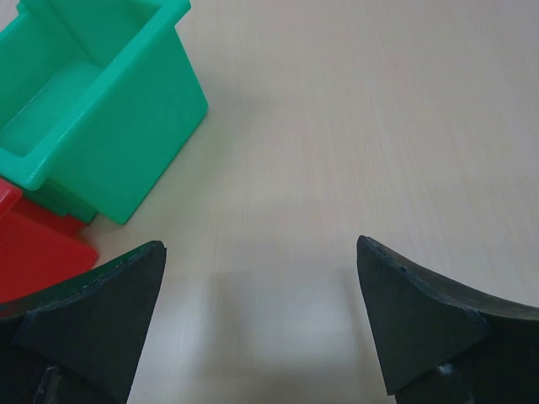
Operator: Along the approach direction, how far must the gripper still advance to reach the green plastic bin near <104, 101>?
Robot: 0.056m
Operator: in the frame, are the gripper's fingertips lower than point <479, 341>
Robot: no
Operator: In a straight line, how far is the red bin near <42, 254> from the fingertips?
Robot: 0.112m
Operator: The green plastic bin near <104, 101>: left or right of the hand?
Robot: left
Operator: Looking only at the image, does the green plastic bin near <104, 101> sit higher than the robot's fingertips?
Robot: yes
